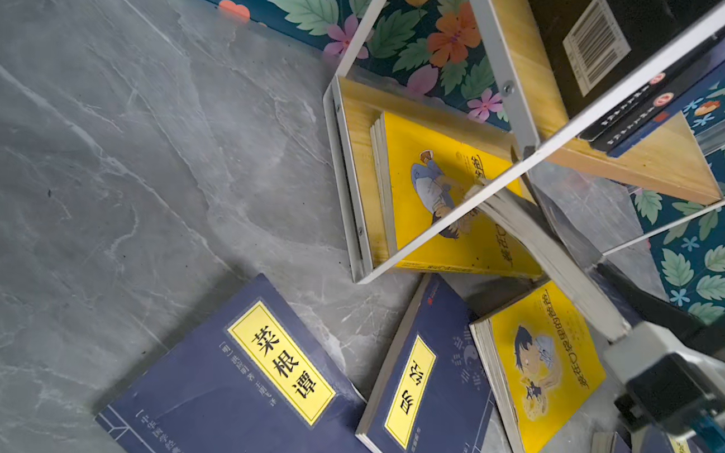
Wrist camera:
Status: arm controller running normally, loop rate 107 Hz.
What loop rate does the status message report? 107 Hz
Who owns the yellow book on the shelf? The photo can't tell me that.
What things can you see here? Books, a small shelf, a grey marbled surface, a floral pattern, and part of a gripper.
Assess if the spot at pixel (581, 254) is at a larger distance from the camera than the yellow book near (436, 196). Write 1 for yes and 0 for no. 0
Find the depth of the spot at pixel (571, 409). Answer in cm. Use a full sentence. From where the picture was taken, the spot at pixel (571, 409) is about 41.4 cm away.
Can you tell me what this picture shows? Several blue and yellow books with Chinese titles lie on a grey marbled surface beside and on a small white-framed wooden shelf, with a floral pattern behind it.
